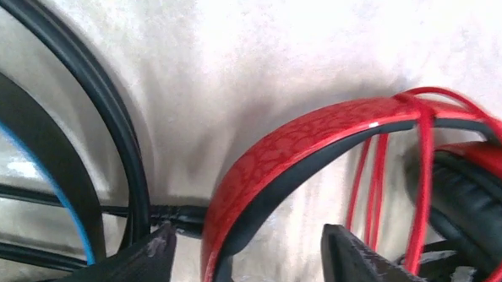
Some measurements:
Input: Which way along the left-right axis of the frame is the red headphones at (487,180) from the hand?
Output: Right.
Input: is the red ear cup at (474,203) left of my fingertips?
Output: No.
